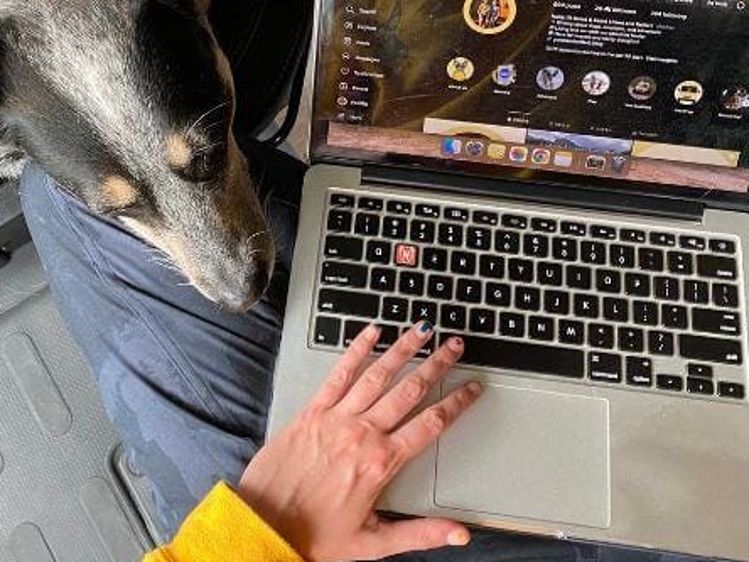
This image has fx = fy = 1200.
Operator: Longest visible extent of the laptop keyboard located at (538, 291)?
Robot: approximately 28.7 cm
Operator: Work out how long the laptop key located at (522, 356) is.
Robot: approximately 9.7 cm
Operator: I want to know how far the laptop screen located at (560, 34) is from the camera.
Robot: approximately 77.5 cm
